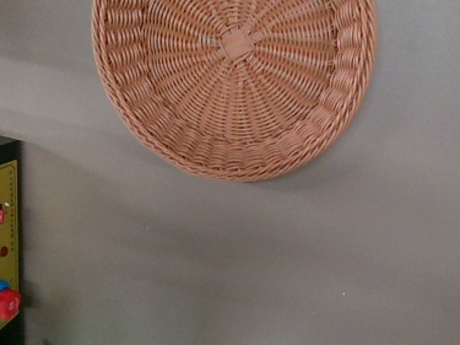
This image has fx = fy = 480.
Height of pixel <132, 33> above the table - 22 millimetres
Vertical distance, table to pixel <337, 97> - 32 millimetres
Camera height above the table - 568 millimetres
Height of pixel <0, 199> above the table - 51 millimetres
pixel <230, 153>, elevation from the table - 27 millimetres
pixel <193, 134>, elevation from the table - 20 millimetres
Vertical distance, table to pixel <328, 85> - 16 millimetres
